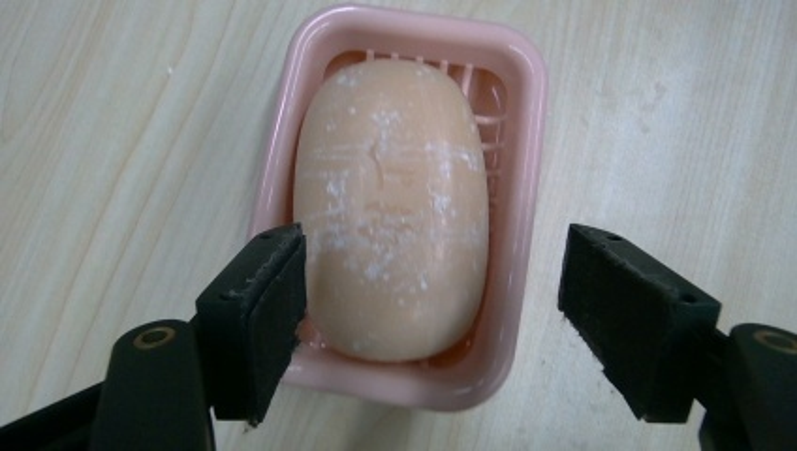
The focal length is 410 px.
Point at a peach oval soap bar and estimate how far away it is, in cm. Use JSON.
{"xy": [391, 186], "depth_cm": 11.3}
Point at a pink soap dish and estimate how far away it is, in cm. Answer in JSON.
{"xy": [476, 51], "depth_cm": 13.6}
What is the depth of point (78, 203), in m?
0.162
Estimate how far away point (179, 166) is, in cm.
16.2
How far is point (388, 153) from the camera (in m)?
0.114
